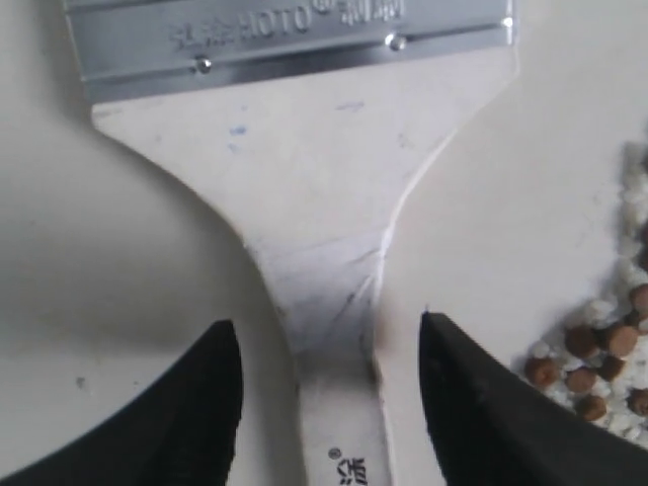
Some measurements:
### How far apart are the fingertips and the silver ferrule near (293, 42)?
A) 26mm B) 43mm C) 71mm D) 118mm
C)

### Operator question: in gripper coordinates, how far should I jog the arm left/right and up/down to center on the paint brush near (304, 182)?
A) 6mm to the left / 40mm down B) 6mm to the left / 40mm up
B)

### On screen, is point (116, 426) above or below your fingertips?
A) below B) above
A)

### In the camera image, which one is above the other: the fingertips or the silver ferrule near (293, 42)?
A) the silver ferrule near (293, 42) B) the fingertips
A)

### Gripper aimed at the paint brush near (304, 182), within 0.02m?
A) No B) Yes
A)

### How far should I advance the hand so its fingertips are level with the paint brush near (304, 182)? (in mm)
7mm

